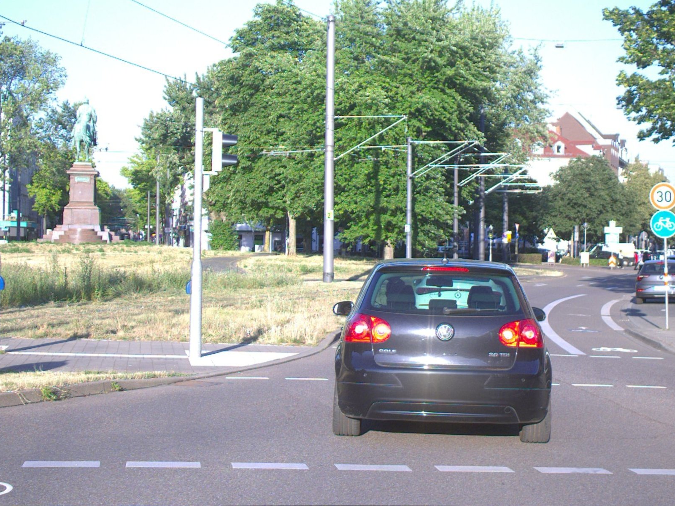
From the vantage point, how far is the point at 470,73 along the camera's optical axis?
251 ft

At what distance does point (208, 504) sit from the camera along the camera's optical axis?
8398mm

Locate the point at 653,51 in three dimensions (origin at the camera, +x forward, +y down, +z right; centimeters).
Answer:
(4051, -560, 885)

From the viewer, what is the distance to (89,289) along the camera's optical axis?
36.9 meters

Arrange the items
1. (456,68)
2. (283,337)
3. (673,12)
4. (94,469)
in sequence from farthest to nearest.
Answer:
(456,68)
(673,12)
(283,337)
(94,469)

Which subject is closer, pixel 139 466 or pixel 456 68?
pixel 139 466

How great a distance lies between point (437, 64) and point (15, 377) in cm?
6448

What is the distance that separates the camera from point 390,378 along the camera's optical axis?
34.9 ft

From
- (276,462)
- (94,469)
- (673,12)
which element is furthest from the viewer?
(673,12)

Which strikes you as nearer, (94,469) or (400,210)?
(94,469)

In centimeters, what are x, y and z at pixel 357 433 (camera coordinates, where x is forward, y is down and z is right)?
(1106, 137, 15)

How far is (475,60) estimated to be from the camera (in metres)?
77.5

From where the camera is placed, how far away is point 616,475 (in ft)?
32.7

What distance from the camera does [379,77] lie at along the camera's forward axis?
76259 mm

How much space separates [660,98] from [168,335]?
74.7 feet

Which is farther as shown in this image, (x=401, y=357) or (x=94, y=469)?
(x=401, y=357)

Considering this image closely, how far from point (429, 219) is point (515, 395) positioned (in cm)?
6918

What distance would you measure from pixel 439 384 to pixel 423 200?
6734 centimetres

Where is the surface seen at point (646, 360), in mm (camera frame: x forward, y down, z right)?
(22714, 1673, 4846)

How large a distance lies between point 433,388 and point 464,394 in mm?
242

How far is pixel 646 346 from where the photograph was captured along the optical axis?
86.1 ft

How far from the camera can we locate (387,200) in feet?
257

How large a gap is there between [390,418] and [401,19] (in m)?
69.9
